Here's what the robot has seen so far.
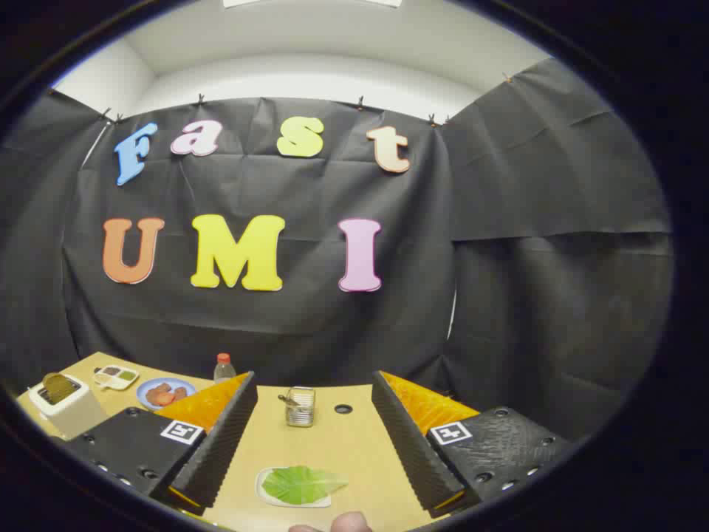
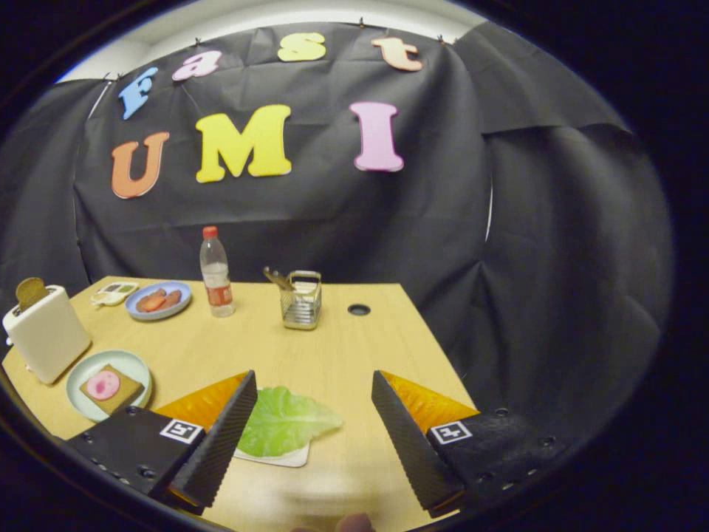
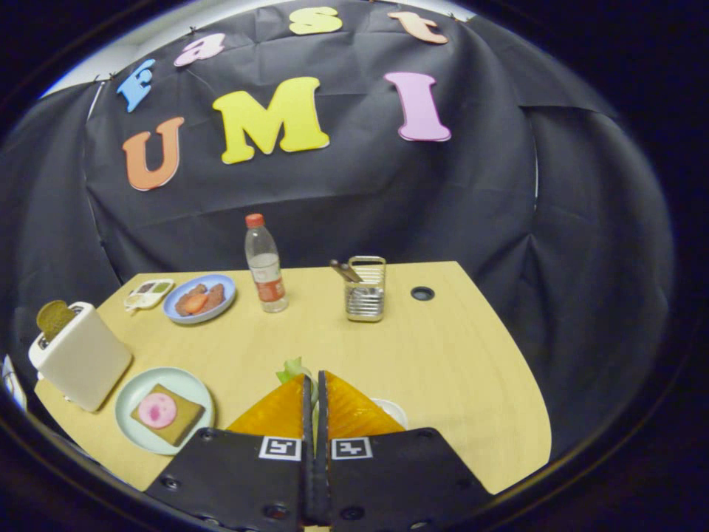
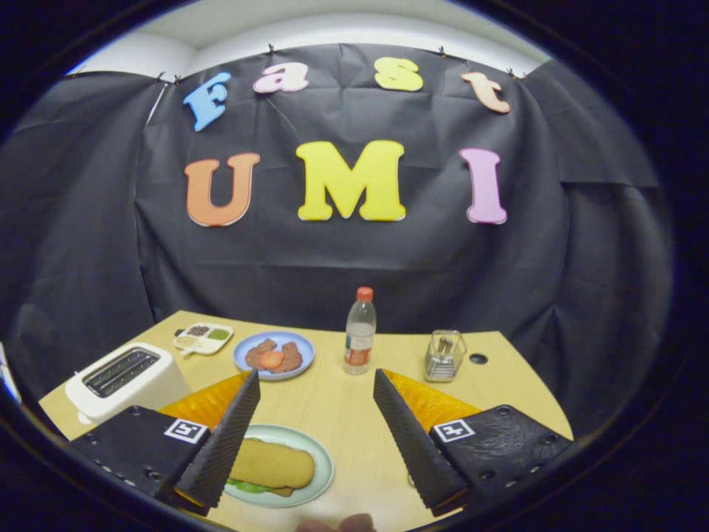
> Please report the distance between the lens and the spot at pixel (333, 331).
Its depth is about 85.1 centimetres.
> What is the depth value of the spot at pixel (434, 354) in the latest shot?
Roughly 49.2 centimetres from the viewpoint.
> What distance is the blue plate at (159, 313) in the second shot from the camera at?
The depth is 42.7 centimetres.
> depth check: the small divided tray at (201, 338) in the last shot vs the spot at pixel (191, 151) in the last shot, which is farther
My answer is the spot at pixel (191, 151) in the last shot.
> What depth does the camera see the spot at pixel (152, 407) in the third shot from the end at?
About 19.2 centimetres.
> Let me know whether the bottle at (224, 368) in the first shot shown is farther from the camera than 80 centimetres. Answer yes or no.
No
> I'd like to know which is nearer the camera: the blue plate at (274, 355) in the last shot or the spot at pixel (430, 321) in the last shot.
the blue plate at (274, 355) in the last shot
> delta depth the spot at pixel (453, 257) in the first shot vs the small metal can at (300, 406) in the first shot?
Estimated 45.5 centimetres.
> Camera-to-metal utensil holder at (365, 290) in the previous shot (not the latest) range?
45.6 centimetres from the camera.
